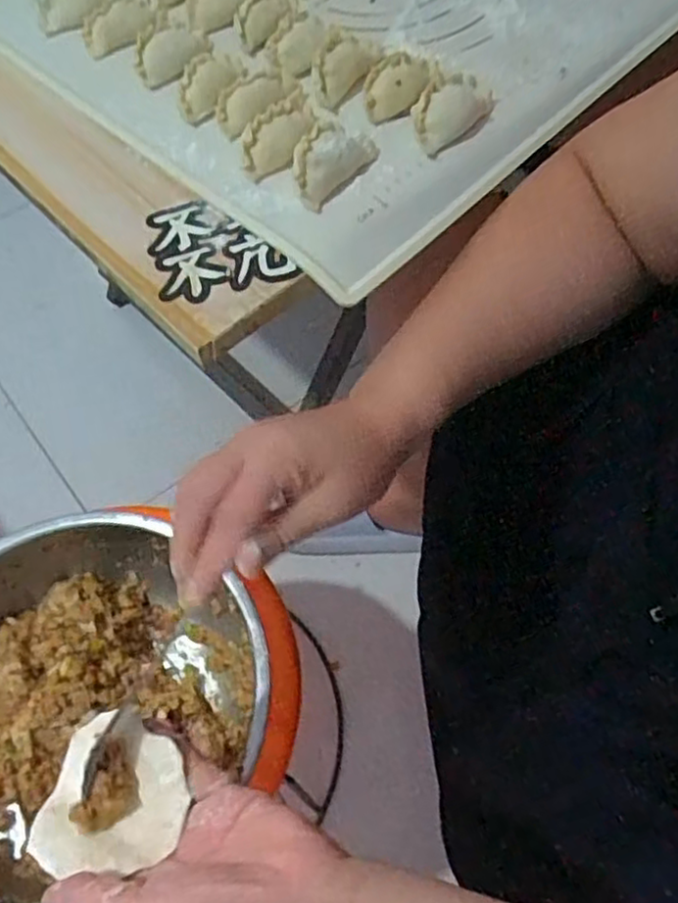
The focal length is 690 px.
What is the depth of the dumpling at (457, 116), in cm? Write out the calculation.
Opposite edges: (422, 150), (489, 91)
True size ≈ 5.2 cm
Size in the image = sqrt((489 - 422)^2 + (150 - 91)^2) = 89 px
Depth = focal length * true size / size in the image = 690 * 5.2 / 89 = 40.3 cm
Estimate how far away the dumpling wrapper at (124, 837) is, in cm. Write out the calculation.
Opposite edges: (136, 718), (62, 880)
True size ≈ 8.2 cm
Size in the image = sqrt((136 - 62)^2 + (880 - 718)^2) = 178 px
Depth = focal length * true size / size in the image = 690 * 8.2 / 178 = 31.8 cm
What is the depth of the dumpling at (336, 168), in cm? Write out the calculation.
Opposite edges: (300, 198), (369, 137)
True size ≈ 5.2 cm
Size in the image = sqrt((369 - 300)^2 + (198 - 137)^2) = 92 px
Depth = focal length * true size / size in the image = 690 * 5.2 / 92 = 39.0 cm
